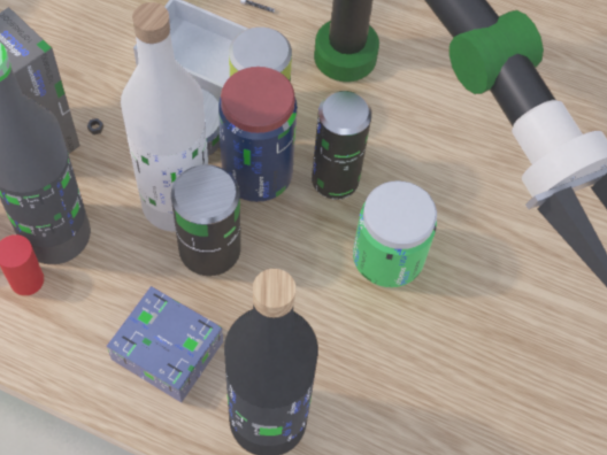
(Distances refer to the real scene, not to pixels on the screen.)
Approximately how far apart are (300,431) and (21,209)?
0.336 metres

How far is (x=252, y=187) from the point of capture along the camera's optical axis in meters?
1.020

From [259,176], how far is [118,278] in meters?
0.182

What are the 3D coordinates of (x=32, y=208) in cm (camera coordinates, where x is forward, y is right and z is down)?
(89.9, -25.6, -1.8)

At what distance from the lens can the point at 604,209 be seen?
3.503 feet

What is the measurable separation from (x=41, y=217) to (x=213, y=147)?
227 mm

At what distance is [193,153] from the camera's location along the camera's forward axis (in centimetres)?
91.7

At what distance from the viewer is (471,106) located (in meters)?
1.126

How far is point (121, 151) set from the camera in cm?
107.6

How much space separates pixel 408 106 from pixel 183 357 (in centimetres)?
40.9

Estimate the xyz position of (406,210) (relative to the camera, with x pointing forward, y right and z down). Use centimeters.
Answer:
(94.0, 9.9, -1.6)

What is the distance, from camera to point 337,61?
1.106 metres

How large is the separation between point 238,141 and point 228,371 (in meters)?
0.267

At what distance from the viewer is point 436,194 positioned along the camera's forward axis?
3.501ft

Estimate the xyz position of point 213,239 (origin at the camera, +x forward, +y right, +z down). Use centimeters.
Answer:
(93.2, -8.7, 1.2)

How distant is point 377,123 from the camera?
110.9 centimetres

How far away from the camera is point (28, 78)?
3.044 feet
